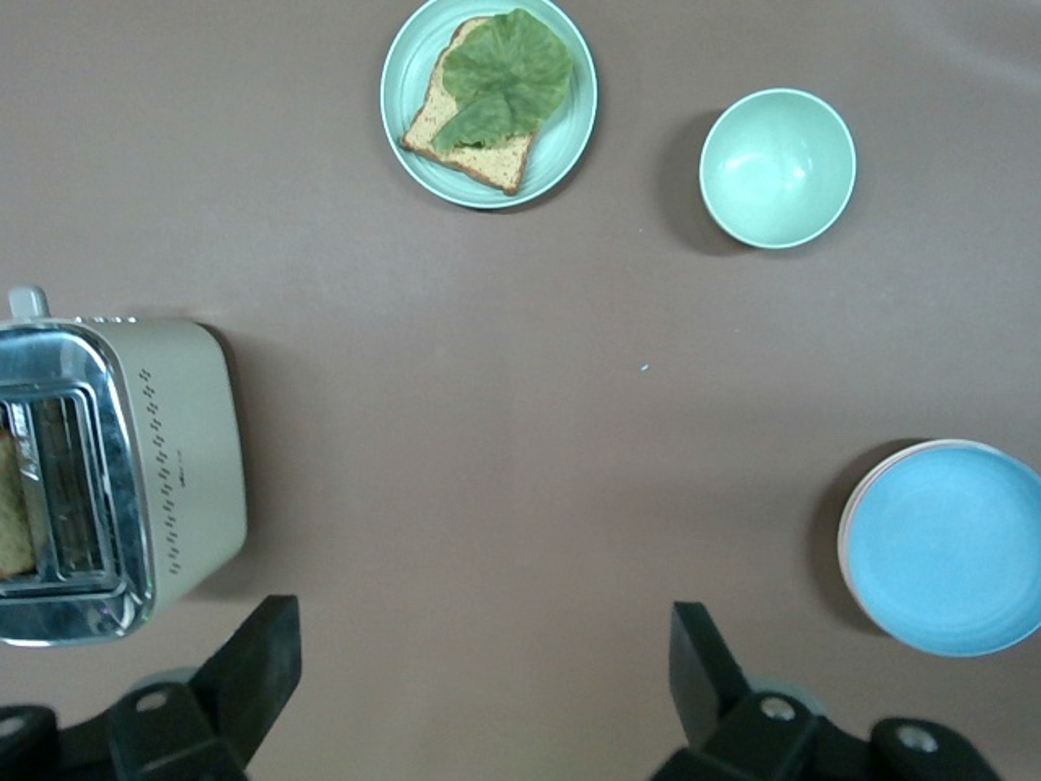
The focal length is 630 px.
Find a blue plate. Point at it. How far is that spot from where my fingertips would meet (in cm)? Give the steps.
Where the fingertips would meet: pixel (486, 635), depth ≈ 16.4 cm
Blue plate: pixel (940, 524), depth ≈ 60.8 cm
Forward = object depth − fingertip depth = 60.8 − 16.4 = 44.4 cm
Right of the fingertips ≈ 41.5 cm
Down from the fingertips ≈ 6.2 cm
Distance = √(forward² + right² + down²) = √(44.4² + 41.5² + 6.2²) = 61.1 cm
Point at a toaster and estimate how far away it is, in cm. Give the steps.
Position in the image: (121, 451)
Opposite edges: (122, 318), (122, 635)
Span in the image = 635 − 318 = 317 px
True span ≈ 25.4 cm
Distance = focal length × true span ÷ span in the image = 630 × 25.4 ÷ 317 = 50.5 cm
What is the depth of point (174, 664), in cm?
67.2
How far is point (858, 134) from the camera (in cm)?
58.7
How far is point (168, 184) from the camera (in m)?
0.614
